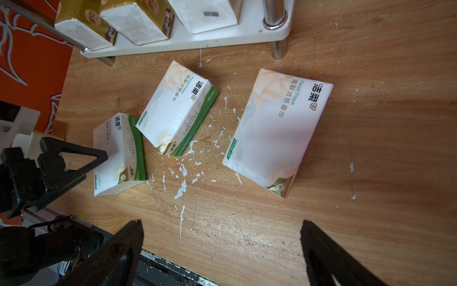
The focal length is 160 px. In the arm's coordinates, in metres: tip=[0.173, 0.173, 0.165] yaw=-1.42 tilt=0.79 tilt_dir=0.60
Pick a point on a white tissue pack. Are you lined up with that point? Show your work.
White tissue pack: pixel (288, 99)
Where the gripper would land, going straight down: (267, 200)
Error right in the image ~ 0.039 m
Error up in the image ~ 0.116 m
Image right, in the arm's axes = (cos(yaw), sin(yaw)) = (cos(-1.42), sin(-1.42)) = (0.150, -0.989)
Image up, in the arm's axes = (-sin(yaw), cos(yaw)) = (0.989, 0.150)
Move = error right * image right + error up * image up = 0.039 * (0.150, -0.989) + 0.116 * (0.989, 0.150) = (0.121, -0.021) m
Target = tip + move = (0.173, 0.173) + (0.121, -0.021) = (0.294, 0.152) m
Distance to move = sqrt(0.121**2 + (-0.021)**2) = 0.123 m
Lined up (within 0.02 m)? 0.123 >= 0.02, so no
